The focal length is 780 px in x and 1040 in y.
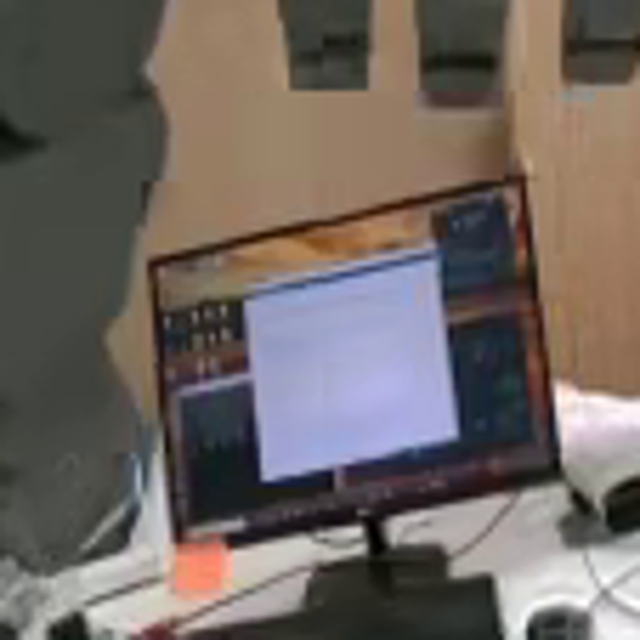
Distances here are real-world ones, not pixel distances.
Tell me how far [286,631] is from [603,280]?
1891mm

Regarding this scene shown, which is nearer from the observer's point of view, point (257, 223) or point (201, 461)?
point (201, 461)

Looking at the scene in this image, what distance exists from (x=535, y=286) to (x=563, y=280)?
158.2cm

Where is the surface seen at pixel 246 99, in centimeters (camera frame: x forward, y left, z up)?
(270.7, 24.0, 56.2)

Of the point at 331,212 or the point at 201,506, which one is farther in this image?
the point at 331,212

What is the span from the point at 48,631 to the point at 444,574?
1.711 feet

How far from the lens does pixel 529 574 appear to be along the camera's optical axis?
3.186 feet

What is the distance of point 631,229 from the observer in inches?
98.98

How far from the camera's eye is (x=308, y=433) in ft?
3.497

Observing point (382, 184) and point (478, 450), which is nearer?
point (478, 450)

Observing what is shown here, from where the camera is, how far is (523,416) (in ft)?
3.327

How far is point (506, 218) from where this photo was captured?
40.92 inches

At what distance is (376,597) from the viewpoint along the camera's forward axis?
984mm

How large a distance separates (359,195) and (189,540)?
1730 mm

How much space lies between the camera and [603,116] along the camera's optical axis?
2512 mm

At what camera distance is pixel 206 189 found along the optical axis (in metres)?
2.709

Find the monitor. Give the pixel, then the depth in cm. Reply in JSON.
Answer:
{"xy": [359, 365], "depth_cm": 106.1}

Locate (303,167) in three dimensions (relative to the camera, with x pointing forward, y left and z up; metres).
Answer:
(2.699, 0.050, 0.391)
